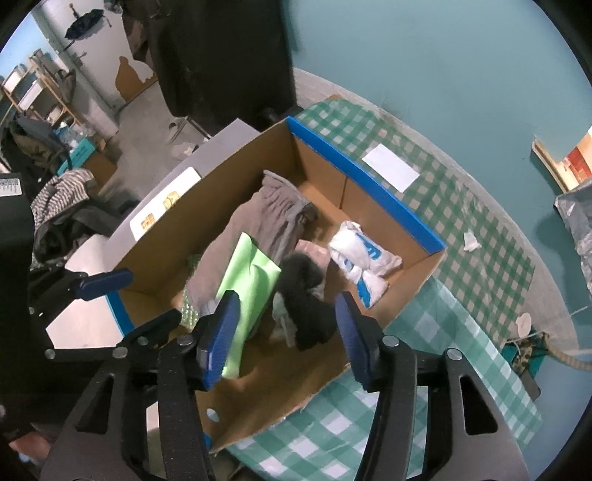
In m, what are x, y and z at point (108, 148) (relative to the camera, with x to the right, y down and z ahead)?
(-1.694, -0.864, 1.559)

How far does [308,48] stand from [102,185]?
70.03 inches

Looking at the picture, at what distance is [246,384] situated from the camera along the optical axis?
0.828ft

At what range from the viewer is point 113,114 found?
172.0 cm

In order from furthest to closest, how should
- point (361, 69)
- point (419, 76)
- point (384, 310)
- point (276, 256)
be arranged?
point (361, 69) → point (419, 76) → point (276, 256) → point (384, 310)

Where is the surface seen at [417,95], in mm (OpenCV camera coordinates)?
(439, -481, 558)

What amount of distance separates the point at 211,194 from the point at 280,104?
1.022 meters

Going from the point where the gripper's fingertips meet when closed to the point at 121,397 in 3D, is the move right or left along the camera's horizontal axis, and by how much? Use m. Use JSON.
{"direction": "left", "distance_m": 0.056}

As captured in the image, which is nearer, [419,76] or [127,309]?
[127,309]

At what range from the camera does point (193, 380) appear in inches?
2.52

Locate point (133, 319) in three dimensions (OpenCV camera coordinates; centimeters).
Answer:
(-18.1, 9.5, 21.4)

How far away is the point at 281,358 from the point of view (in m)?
0.260

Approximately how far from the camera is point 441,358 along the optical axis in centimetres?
6.5

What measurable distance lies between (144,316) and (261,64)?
99.6 cm

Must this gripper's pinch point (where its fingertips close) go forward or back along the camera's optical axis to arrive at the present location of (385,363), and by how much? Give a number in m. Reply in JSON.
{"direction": "back", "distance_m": 0.062}

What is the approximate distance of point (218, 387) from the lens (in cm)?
25.3

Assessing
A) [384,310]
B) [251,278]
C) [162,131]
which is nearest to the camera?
[384,310]

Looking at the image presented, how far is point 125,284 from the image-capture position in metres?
0.159

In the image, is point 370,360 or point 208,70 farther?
point 208,70

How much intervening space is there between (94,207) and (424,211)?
4.497 ft

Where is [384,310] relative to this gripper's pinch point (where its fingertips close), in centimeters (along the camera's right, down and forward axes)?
(9.4, 3.2, 7.0)

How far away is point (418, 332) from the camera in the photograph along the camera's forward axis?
24.9 centimetres

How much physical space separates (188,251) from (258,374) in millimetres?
190

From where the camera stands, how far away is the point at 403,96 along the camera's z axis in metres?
0.607

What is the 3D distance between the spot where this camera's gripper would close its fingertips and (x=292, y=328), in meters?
0.115

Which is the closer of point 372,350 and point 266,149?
point 372,350

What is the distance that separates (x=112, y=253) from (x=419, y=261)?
19.23 inches
